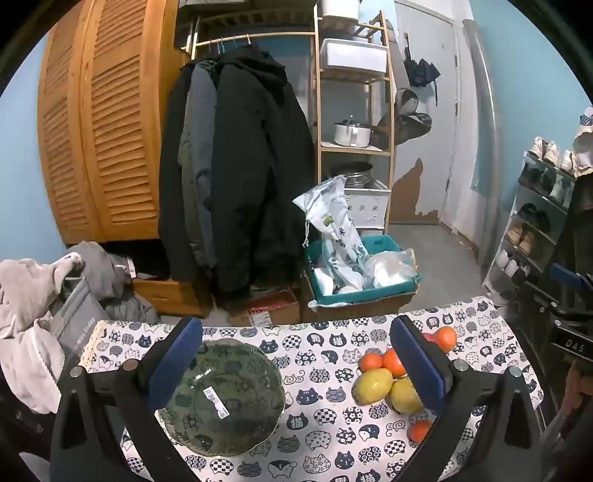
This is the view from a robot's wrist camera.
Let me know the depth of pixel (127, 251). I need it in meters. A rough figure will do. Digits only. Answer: 0.87
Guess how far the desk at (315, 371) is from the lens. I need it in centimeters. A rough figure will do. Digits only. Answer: 39
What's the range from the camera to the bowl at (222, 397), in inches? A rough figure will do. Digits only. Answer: 14
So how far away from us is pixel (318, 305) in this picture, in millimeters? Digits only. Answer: 635
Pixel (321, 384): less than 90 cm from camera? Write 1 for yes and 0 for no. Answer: 1
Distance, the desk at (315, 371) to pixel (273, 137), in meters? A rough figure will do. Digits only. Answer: 0.59
